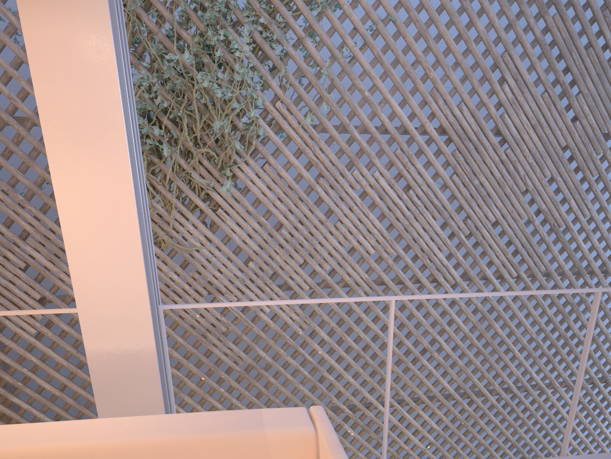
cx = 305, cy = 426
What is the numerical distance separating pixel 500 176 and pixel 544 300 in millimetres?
864

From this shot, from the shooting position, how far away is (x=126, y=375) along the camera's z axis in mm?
1100

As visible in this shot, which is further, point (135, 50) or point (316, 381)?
point (316, 381)

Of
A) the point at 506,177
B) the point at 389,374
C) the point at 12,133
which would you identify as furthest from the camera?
the point at 12,133

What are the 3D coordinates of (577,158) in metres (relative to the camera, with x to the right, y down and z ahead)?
(1.56, -1.55, 2.82)

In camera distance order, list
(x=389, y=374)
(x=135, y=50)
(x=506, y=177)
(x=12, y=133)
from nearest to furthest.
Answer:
(x=389, y=374), (x=135, y=50), (x=506, y=177), (x=12, y=133)

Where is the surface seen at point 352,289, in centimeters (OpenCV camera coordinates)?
(27, -80, 284)

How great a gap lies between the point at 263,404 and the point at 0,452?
218 centimetres

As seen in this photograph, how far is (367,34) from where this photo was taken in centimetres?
232

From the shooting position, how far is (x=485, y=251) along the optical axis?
9.54 ft

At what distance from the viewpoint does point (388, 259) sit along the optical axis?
2.76 metres

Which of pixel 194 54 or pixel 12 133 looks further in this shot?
pixel 12 133

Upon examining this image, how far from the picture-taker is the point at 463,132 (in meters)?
2.61

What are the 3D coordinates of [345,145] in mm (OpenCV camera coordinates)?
(201, -1422, 2482)

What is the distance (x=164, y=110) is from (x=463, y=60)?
4.94ft

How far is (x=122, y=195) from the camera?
96cm

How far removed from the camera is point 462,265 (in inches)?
114

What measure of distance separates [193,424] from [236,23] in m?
2.30

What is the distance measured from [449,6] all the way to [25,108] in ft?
6.64

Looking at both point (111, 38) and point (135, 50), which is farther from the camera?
point (135, 50)

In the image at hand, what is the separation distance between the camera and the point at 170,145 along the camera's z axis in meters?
2.35

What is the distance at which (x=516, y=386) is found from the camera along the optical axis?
3.52 m

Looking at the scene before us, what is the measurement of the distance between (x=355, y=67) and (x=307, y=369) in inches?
87.5
